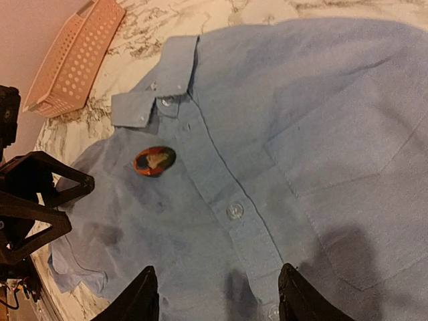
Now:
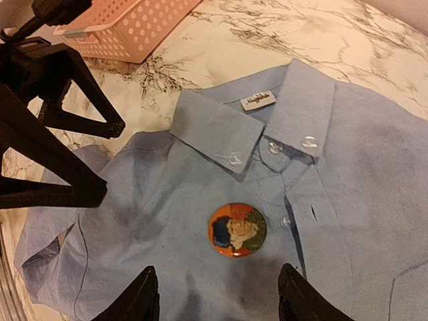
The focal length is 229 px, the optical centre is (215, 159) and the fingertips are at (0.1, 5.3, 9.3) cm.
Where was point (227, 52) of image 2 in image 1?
[129, 72]
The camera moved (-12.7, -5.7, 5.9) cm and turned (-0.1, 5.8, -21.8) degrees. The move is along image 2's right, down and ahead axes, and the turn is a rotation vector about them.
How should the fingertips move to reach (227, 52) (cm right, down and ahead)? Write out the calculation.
Same point in image 1: (129, 72)
Lens distortion: too large to triangulate
Estimated depth ≈ 26.8 cm
Right of the camera ≈ 1.6 cm
Down from the camera ≈ -13.6 cm
From the fingertips = (right, down, depth) − fingertips = (1.6, -13.6, 26.8) − (0.1, 5.3, 9.3) = (1.5, -18.9, 17.5) cm
If I closed now, would that point be between the fingertips? no
